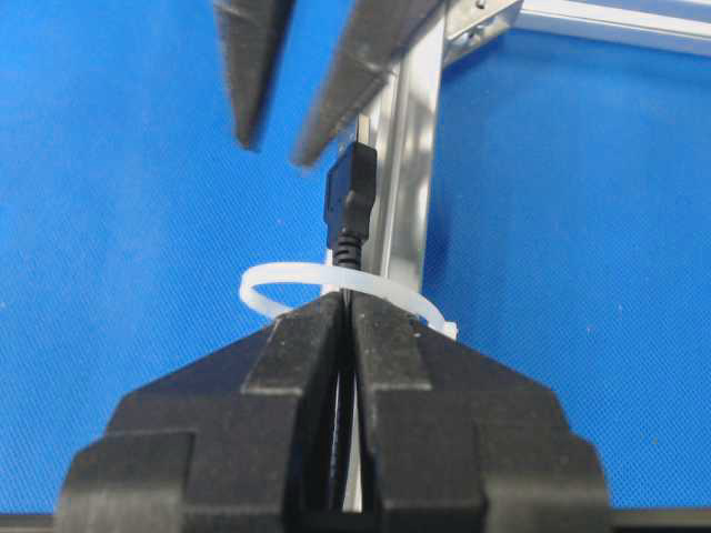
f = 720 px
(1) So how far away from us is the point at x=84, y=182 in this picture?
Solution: 24.6 centimetres
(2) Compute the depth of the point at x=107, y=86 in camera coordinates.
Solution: 26.2 centimetres
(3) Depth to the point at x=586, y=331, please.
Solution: 23.6 centimetres
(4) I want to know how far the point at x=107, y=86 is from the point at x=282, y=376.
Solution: 19.8 centimetres
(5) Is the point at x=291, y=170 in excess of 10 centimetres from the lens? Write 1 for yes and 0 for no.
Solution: 1
